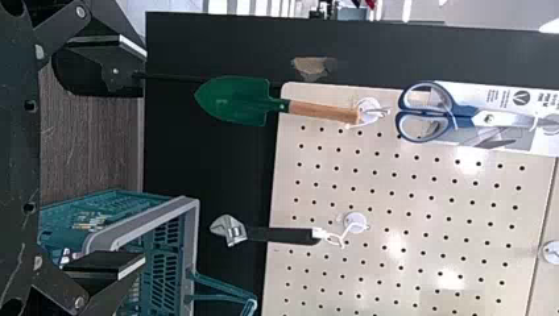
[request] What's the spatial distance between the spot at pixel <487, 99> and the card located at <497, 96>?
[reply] 1 cm
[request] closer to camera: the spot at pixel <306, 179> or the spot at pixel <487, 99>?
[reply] the spot at pixel <487, 99>
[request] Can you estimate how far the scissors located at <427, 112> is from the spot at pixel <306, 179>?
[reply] 21 cm
